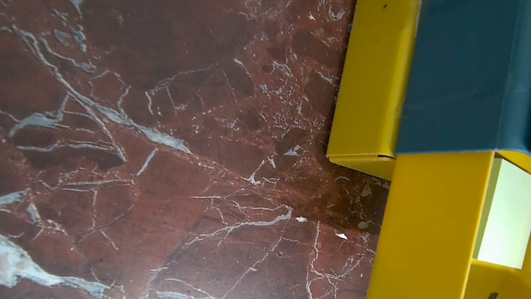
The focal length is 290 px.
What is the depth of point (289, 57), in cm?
24.7
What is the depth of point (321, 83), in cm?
26.3
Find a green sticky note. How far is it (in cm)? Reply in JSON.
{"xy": [508, 221], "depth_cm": 23.8}
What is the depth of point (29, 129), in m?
0.17
